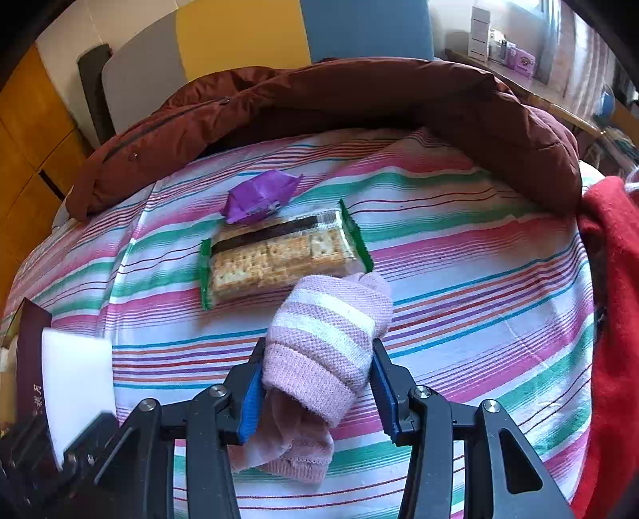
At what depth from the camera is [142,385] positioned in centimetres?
12.6

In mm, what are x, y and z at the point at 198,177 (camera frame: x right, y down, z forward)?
(-128, -109, 222)

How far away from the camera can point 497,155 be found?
0.505ft

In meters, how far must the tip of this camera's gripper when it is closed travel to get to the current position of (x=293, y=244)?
0.061

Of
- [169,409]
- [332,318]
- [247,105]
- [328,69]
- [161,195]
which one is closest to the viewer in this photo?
[169,409]

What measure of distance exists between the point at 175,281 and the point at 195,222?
0.056m

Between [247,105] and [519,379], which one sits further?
[247,105]

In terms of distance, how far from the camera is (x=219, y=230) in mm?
177

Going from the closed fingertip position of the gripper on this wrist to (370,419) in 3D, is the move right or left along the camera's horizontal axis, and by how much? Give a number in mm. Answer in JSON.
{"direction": "right", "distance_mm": 26}

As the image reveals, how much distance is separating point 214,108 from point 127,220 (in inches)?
6.44

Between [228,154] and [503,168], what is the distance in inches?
11.04

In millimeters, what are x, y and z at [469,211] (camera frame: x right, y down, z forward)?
(120, -54, 163)

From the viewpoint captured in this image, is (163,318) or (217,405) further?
(163,318)

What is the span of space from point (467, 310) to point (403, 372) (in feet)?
0.248

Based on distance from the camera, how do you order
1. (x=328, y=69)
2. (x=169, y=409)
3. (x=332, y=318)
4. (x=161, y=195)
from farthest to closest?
(x=161, y=195) → (x=328, y=69) → (x=332, y=318) → (x=169, y=409)

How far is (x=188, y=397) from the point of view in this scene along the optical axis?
0.123 meters

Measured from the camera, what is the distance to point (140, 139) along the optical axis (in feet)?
0.624

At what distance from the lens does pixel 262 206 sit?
0.480ft

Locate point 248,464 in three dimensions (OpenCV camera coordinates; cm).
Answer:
(-3.3, 8.6, 8.8)

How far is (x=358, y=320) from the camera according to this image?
0.102 m

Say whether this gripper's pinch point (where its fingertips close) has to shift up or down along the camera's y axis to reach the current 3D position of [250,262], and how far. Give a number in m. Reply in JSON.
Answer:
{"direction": "up", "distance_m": 0.047}

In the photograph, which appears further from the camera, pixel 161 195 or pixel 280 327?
pixel 161 195

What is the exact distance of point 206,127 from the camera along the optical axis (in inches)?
8.10

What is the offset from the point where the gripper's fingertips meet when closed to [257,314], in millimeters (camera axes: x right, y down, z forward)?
(-38, -16, 16)

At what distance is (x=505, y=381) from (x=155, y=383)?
224 millimetres

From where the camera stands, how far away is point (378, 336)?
11.1 centimetres

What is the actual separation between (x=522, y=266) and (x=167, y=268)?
274mm
